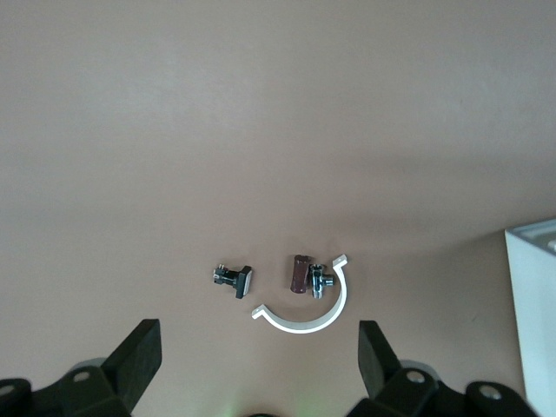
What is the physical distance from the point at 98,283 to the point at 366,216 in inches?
19.94

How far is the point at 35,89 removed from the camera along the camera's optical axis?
1.776 ft

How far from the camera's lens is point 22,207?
595 millimetres

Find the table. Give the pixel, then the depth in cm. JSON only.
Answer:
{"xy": [259, 358], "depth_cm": 65.2}

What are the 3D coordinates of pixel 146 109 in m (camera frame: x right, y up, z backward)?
(-0.217, 0.167, -0.542)

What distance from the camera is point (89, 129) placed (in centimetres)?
55.5

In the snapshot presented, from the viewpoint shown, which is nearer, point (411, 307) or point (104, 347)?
point (411, 307)

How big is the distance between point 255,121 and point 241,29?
13.5 cm

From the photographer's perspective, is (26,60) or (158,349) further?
(26,60)

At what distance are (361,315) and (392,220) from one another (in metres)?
0.188

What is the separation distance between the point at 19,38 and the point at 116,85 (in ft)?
0.528

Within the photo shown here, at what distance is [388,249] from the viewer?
1.916ft

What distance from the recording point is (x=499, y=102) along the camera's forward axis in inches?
20.26

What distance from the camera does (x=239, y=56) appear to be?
0.516 m

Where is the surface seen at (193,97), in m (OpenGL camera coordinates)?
(-0.139, 0.183, -0.535)

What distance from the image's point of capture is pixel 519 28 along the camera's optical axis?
1.599 feet

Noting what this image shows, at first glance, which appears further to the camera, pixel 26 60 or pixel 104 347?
pixel 104 347

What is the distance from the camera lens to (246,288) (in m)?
0.594
